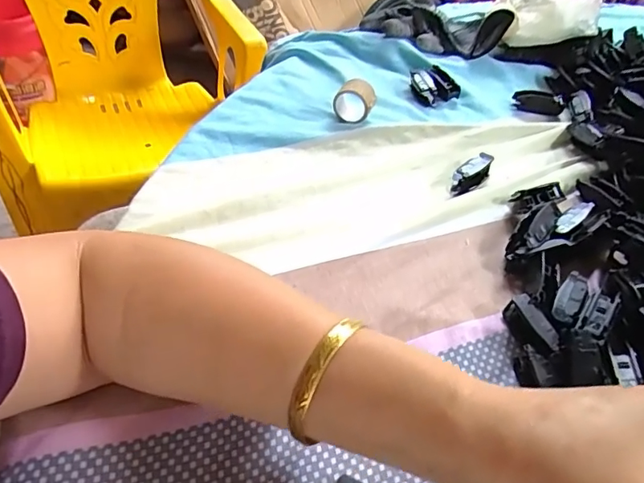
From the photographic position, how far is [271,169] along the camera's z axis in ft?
1.38

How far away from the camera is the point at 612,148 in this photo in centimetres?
43.9

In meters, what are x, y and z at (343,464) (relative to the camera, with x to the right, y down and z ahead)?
(0.011, 0.113, 0.259)

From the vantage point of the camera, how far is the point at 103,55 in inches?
51.56

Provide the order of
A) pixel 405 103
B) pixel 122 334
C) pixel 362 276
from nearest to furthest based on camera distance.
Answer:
pixel 122 334 < pixel 362 276 < pixel 405 103

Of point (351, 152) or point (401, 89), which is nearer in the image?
point (351, 152)

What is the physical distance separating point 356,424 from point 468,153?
1.040 feet

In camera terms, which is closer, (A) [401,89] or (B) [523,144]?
(B) [523,144]

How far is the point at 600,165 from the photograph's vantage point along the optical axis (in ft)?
1.48

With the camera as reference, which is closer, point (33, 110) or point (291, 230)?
point (291, 230)

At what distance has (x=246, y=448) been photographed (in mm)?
256

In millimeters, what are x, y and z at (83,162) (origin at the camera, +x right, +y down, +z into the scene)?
(-526, -174, 1128)

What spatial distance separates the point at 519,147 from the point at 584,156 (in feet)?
0.18

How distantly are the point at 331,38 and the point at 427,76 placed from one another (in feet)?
0.45

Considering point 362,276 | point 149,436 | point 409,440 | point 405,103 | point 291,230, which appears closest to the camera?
point 409,440

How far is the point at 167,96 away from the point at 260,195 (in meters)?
1.06

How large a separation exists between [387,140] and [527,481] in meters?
0.33

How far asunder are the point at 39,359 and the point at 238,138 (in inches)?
9.75

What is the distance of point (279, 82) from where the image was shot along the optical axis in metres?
0.52

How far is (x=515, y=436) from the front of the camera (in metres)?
0.16

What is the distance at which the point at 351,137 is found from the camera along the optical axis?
446mm

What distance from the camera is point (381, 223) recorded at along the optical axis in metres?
0.37

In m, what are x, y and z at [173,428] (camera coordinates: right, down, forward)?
(-0.075, 0.095, 0.259)
